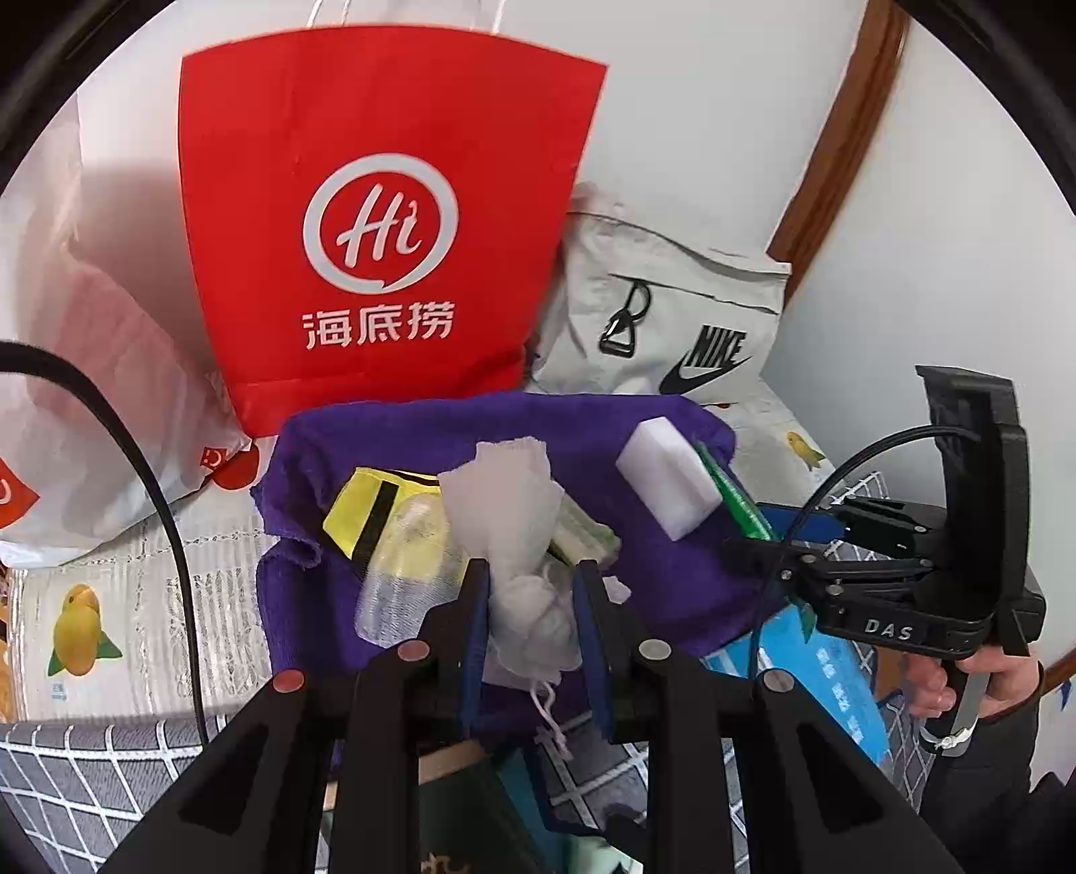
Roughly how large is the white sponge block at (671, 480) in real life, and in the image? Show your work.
Real span ≈ 8.5 cm
Endpoints: (634, 430), (702, 521)
Span in the image = sqrt((702 - 634)^2 + (521 - 430)^2) = 114 px
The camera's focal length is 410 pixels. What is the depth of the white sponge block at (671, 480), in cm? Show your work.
Distance = focal length * real span / span in the image = 410 * 8.5 / 114 = 30.6 cm
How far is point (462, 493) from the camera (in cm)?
14.4
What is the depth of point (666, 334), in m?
0.325
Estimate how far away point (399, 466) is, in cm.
27.2
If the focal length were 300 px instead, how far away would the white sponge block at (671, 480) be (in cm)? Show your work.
Distance = focal length * real span / span in the image = 300 * 8.5 / 114 = 22.4 cm
